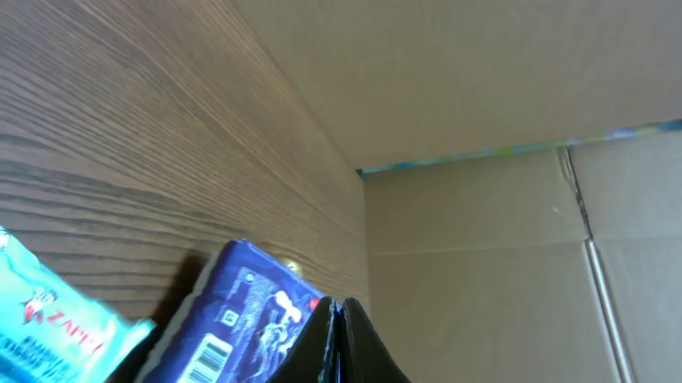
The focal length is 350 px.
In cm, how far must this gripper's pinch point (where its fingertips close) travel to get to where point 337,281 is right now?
48.5

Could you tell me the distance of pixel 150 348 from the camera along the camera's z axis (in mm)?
225

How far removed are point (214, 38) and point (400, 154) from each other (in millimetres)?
478

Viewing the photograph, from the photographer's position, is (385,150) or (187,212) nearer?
(187,212)

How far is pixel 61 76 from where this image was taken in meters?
0.200

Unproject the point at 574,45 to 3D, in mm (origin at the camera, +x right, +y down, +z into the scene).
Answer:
(321, -197, 464)

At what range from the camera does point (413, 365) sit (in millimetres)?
669

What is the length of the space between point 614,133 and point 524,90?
27.7 centimetres

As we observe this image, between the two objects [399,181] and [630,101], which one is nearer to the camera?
[630,101]

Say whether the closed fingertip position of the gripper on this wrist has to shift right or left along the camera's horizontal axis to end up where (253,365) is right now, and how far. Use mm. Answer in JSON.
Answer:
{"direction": "left", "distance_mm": 53}

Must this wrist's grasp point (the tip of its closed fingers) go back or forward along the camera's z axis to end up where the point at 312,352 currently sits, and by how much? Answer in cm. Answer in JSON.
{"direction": "back", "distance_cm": 3.1}

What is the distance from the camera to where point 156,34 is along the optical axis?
275 mm

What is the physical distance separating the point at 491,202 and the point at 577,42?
0.347 metres

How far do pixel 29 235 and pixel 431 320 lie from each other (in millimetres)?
660

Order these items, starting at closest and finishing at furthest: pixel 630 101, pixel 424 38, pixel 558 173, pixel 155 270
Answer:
pixel 155 270 → pixel 424 38 → pixel 630 101 → pixel 558 173

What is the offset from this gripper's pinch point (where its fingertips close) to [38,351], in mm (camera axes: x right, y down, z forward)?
(-128, 35, 53)

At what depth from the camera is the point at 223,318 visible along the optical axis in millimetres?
221

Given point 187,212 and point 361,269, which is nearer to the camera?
point 187,212

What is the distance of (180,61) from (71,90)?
110 mm

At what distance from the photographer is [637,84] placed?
540 mm

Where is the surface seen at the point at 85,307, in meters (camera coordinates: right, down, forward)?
(-0.124, 0.058, 0.169)

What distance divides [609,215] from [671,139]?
0.618ft

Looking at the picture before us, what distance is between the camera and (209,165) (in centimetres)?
31.2

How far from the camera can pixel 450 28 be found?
444 millimetres

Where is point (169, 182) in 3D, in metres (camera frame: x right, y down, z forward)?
(-0.129, -0.006, 0.265)

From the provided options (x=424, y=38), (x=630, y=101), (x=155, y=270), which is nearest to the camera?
(x=155, y=270)

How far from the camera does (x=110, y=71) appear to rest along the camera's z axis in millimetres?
231
